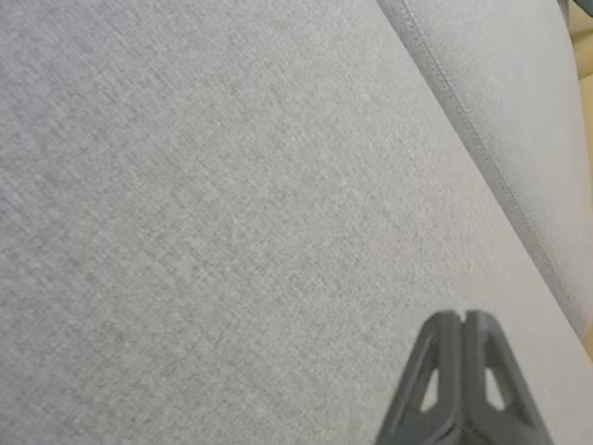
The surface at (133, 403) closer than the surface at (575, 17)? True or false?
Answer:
true
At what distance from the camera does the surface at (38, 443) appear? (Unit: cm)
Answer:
The distance between the lens and the surface at (38, 443) is 15.3 centimeters.
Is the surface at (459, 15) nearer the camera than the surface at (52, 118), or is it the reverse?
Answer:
Between the surface at (459, 15) and the surface at (52, 118), the lens is nearest to the surface at (52, 118).
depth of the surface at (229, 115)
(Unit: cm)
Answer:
The surface at (229, 115) has a depth from the camera of 23.8 centimeters.
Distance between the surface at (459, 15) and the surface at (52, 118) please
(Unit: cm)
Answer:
The surface at (52, 118) lies at a distance from the surface at (459, 15) of about 55.3 centimeters.
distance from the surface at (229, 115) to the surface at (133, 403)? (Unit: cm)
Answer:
The distance separating the surface at (229, 115) and the surface at (133, 403) is roughly 11.0 centimeters.
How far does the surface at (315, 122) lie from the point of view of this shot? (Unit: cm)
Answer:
Measured from the camera, the surface at (315, 122) is 28.0 centimeters away.
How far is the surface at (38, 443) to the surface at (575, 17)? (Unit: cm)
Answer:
The estimated distance from the surface at (575, 17) to the surface at (38, 443) is 206.7 centimeters.
